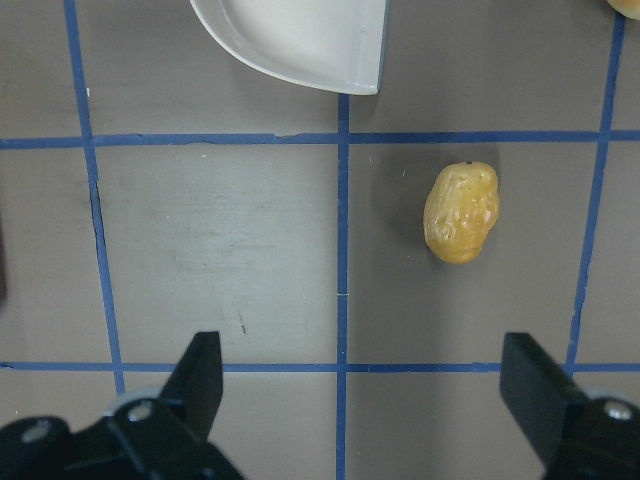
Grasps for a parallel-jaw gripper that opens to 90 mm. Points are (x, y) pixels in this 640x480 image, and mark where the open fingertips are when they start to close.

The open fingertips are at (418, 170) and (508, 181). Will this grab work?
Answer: Yes

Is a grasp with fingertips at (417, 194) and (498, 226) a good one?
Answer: Yes

